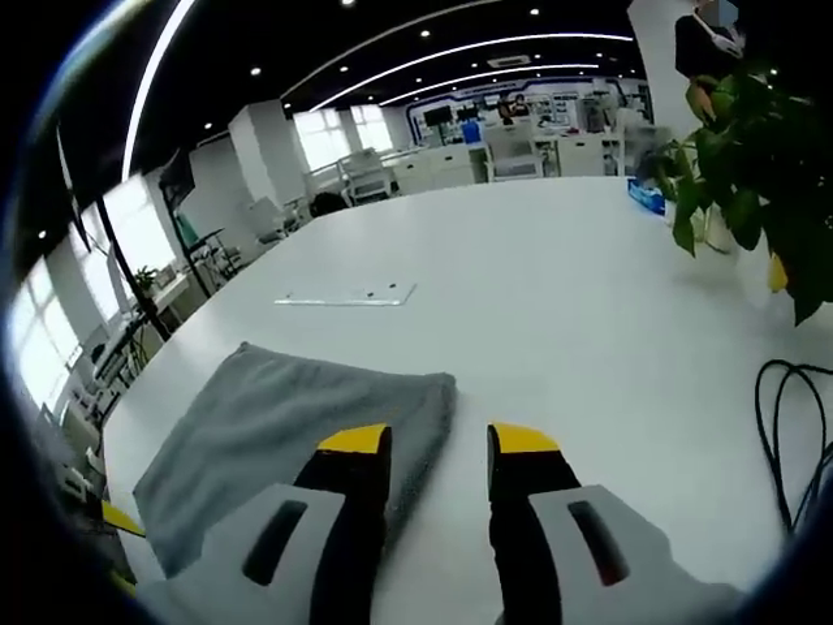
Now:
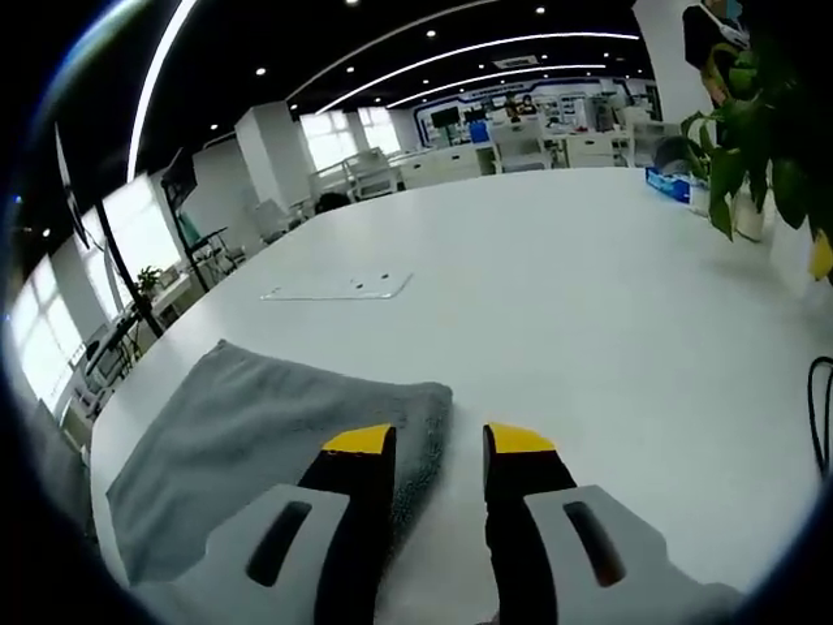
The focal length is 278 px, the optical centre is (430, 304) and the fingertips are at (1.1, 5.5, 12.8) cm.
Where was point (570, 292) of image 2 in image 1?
[553, 300]
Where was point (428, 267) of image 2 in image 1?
[429, 272]
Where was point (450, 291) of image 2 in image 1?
[451, 299]
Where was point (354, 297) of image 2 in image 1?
[365, 304]
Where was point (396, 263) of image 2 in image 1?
[398, 269]
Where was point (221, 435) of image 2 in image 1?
[260, 428]
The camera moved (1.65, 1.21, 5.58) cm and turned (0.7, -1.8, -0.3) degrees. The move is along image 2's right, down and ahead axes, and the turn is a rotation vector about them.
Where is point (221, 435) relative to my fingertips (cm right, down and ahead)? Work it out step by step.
Same point in image 1: (260, 428)
Lens distortion: too large to triangulate
Depth by eye ~ 17.7 cm
Right of the camera ~ -19.1 cm
Down from the camera ~ 11.9 cm
From the fingertips = (right, down, depth) - fingertips = (-19.1, 11.9, 17.7) - (1.1, 5.5, 12.8) = (-20.2, 6.4, 4.9) cm
Would the fingertips close on that exact spot? no
